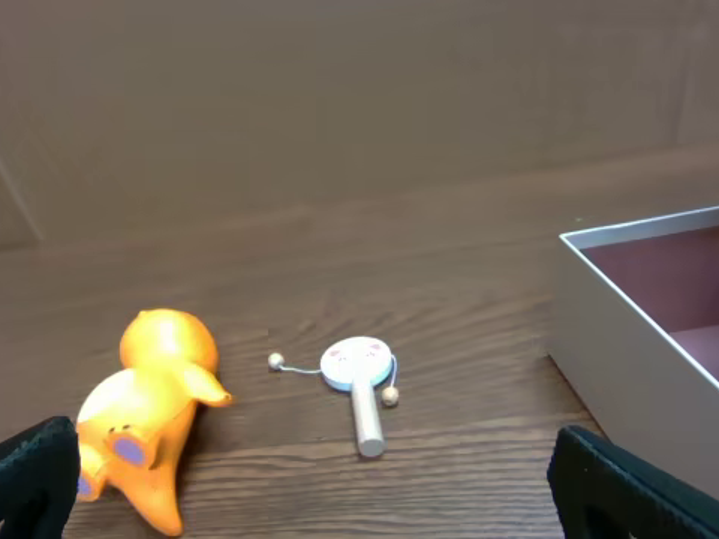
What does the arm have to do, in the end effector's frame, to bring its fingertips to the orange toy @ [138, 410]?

left by 3.6 in / down by 4.0 in / forward by 4.7 in

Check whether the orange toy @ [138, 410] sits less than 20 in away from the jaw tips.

yes

